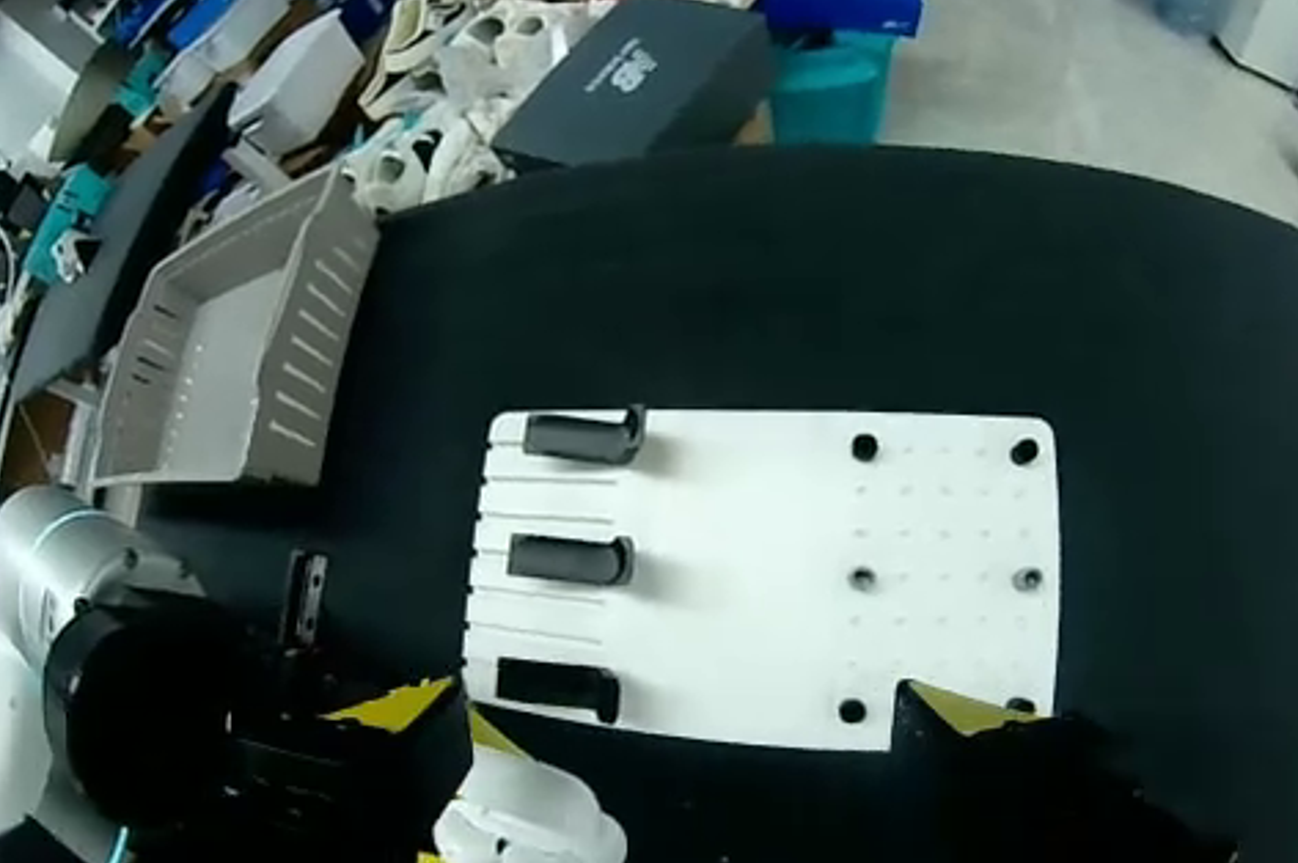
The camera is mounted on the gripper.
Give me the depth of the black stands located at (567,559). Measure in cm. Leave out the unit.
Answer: 25.9
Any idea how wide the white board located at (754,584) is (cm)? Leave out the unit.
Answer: 16.1
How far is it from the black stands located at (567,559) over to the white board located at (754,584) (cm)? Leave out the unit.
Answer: 8.7
